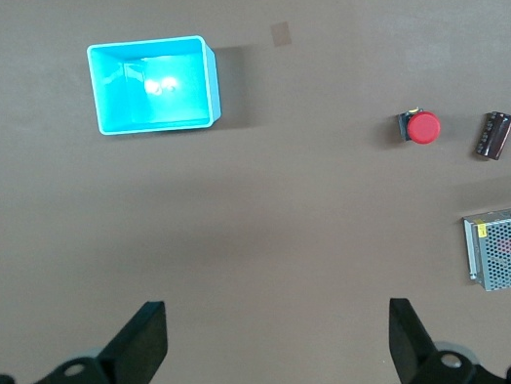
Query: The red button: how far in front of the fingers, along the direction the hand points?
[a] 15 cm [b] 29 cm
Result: [b] 29 cm
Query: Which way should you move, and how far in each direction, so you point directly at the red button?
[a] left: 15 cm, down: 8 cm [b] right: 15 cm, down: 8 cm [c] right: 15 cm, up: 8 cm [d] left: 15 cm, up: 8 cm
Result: [c] right: 15 cm, up: 8 cm
